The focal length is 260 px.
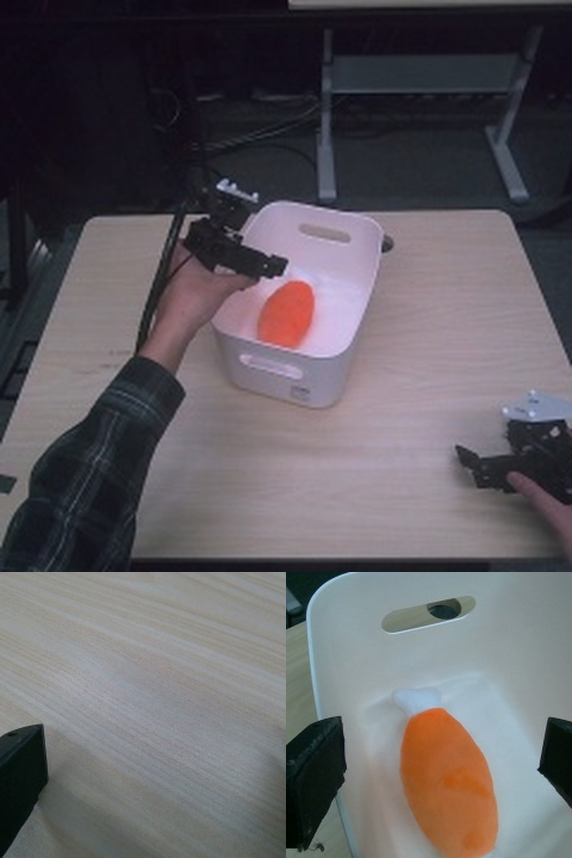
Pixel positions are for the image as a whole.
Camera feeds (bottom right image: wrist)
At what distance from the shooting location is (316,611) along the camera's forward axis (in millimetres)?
154

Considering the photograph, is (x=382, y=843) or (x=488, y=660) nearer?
(x=382, y=843)

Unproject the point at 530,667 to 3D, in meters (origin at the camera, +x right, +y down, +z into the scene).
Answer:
(0.101, -0.047, 0.259)

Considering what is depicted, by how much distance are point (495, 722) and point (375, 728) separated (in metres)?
0.129

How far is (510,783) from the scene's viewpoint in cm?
25.9

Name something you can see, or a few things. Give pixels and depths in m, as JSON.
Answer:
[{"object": "plush", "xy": [448, 781], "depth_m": 0.204}]

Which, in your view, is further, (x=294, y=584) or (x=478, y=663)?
(x=294, y=584)

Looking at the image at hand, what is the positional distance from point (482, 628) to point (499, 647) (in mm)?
33

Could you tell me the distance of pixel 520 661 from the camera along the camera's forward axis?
0.876ft

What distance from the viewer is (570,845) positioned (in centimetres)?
23.7

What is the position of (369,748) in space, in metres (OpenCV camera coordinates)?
(-0.060, 0.035, 0.262)

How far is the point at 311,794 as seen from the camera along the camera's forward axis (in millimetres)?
71

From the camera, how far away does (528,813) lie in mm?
248

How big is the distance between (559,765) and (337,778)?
0.076 meters

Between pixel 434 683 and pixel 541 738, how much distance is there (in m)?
0.128

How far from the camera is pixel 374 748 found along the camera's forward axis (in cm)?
26.3

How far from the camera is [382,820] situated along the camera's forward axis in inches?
9.23
